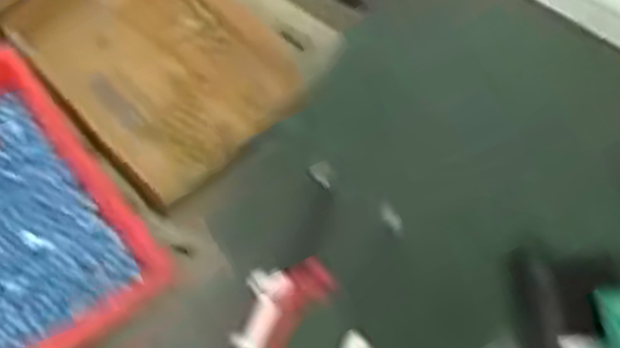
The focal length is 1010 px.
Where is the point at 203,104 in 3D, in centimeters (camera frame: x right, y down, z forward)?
(-7.4, -4.8, 69.9)

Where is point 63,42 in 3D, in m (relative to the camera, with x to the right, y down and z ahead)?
(-0.179, -0.095, 0.713)

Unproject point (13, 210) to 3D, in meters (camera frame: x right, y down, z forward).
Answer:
(-0.195, 0.025, 0.648)

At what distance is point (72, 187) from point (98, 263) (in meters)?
0.06

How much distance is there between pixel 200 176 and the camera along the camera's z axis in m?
0.68

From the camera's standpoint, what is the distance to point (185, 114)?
697 millimetres

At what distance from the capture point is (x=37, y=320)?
62.7 cm

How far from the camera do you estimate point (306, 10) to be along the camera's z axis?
2.376 ft

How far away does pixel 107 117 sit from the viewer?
69.3cm

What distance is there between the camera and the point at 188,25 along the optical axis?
0.73m

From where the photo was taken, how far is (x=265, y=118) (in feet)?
2.27

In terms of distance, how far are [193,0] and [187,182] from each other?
0.15 meters

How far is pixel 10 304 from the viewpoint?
62.5 cm

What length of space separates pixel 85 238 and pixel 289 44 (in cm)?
20.9

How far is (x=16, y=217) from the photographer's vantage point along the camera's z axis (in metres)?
0.65
